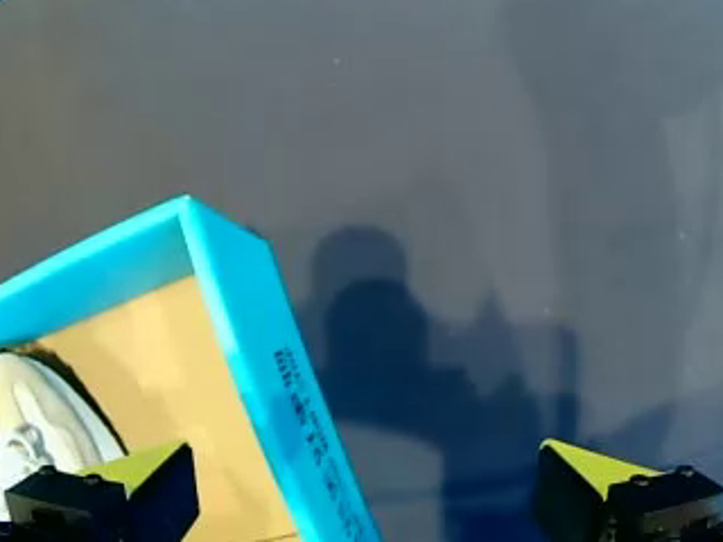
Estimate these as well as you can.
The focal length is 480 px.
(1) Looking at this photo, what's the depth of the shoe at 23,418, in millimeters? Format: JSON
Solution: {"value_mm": 267}
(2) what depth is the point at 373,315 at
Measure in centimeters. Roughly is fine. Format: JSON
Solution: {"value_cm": 34}
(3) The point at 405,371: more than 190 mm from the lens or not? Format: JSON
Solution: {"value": true}
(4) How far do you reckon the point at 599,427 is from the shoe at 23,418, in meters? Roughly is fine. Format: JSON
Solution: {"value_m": 0.43}
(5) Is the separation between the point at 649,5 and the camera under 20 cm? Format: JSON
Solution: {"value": false}
